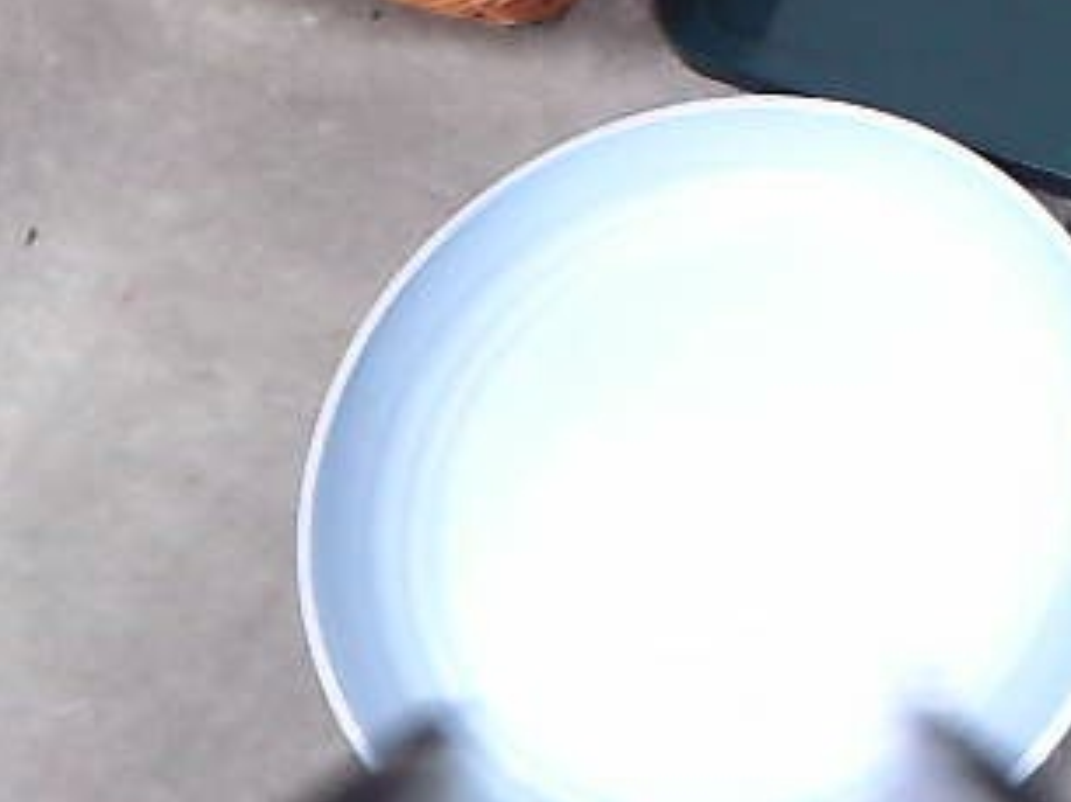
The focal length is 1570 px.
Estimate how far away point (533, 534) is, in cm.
38.7
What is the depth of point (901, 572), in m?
0.359
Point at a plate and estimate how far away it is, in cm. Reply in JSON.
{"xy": [736, 443], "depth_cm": 38.2}
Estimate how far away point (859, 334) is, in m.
0.384
